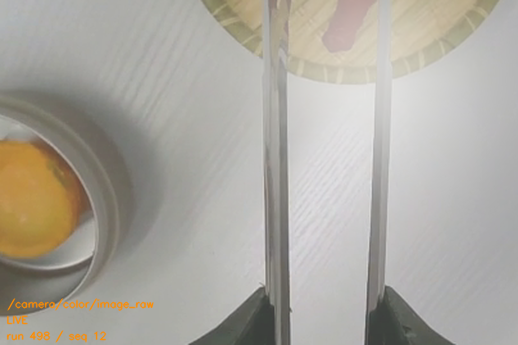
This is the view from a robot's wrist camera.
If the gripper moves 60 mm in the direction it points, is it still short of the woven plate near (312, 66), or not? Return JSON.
{"answer": true}
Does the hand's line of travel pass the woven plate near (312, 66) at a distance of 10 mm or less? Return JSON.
{"answer": false}
